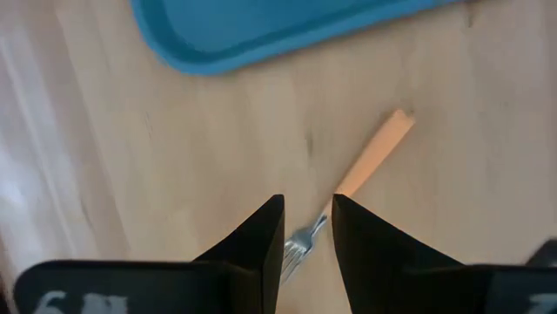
> Can you confirm whether the gripper is to the right of the fork near (370, 161)?
no
> Is the fork near (370, 161) down or up from the tines near (298, 249), going by the image?
up
> Does pushing the gripper 60mm ahead make its fingertips undershoot the fork near (370, 161)?
yes
